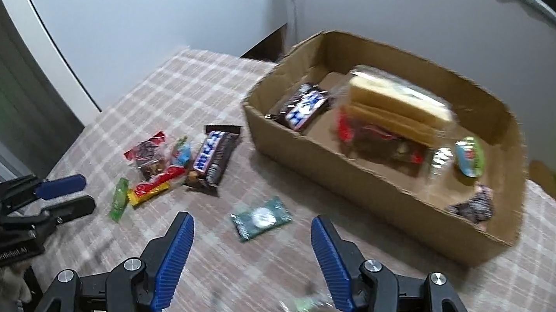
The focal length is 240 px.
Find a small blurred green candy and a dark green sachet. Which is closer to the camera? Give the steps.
Small blurred green candy: at (305, 304), depth ≈ 14.9 cm
Dark green sachet: at (260, 218), depth ≈ 19.6 cm
Depths: 14.9 < 19.6
Closer to the camera: small blurred green candy
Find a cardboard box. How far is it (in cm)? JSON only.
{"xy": [385, 183], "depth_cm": 13.0}
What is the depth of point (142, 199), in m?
0.223
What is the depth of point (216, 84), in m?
0.326
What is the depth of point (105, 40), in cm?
31.7
